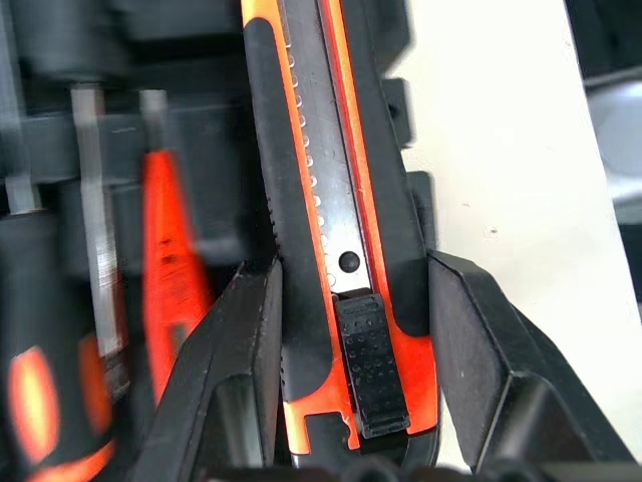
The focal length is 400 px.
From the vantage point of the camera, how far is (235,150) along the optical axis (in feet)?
0.338

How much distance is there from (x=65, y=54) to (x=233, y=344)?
0.093 m

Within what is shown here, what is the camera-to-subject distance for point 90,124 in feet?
0.356

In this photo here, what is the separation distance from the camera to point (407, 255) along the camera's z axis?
0.099 meters

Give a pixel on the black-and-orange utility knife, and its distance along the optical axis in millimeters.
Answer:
(321, 202), 100 millimeters

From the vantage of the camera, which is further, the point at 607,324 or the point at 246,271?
the point at 607,324

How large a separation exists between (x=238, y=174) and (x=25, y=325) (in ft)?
0.236

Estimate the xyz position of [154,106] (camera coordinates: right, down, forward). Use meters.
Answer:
(-0.046, -0.037, 0.110)

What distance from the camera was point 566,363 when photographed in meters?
0.063

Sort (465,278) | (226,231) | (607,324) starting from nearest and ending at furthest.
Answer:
1. (465,278)
2. (226,231)
3. (607,324)

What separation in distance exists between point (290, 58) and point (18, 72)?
7.5 cm

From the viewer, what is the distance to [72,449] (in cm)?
10.7

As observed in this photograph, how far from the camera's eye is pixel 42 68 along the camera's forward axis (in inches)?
4.17

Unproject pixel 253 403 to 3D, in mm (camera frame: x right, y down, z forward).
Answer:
(-11, 26, 63)

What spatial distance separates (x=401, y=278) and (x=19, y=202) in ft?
0.350

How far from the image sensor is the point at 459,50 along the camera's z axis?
0.403 feet

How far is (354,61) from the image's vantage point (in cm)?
10.2

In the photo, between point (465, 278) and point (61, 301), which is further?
point (61, 301)
